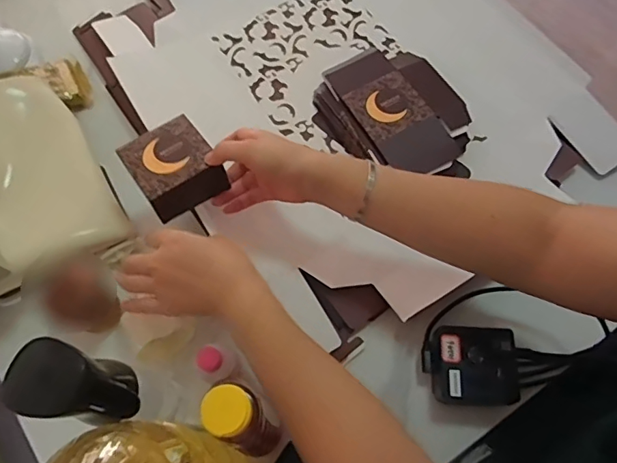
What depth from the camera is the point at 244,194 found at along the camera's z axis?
1.807 ft

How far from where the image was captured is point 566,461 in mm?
558

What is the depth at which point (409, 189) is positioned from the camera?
449 millimetres

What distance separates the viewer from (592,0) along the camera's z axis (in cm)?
165.3

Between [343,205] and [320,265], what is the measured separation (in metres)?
0.10

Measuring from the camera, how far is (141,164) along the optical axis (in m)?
0.52

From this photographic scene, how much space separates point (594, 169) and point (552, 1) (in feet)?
4.47

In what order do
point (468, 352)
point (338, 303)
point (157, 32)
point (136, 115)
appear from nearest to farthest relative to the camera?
point (468, 352) < point (338, 303) < point (136, 115) < point (157, 32)

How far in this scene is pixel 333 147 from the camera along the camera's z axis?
24.98 inches

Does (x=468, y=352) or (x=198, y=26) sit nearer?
(x=468, y=352)

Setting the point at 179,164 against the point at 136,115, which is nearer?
the point at 179,164

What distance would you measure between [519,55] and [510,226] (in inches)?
14.25

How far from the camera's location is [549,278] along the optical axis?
405 millimetres

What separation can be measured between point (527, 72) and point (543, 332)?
339 mm

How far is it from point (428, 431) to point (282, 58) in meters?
0.51

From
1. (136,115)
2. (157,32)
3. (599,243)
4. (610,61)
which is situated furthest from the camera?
(610,61)

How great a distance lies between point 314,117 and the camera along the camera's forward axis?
65.3cm

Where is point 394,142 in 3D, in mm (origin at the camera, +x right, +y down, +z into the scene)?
(102, -106, 588)

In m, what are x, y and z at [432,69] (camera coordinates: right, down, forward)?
(0.157, -0.204, 0.624)

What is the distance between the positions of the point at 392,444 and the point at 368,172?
237 millimetres

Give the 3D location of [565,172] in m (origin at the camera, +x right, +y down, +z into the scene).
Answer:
(0.323, -0.074, 0.621)

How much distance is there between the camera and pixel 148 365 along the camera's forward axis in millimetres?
538

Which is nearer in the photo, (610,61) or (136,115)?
(136,115)
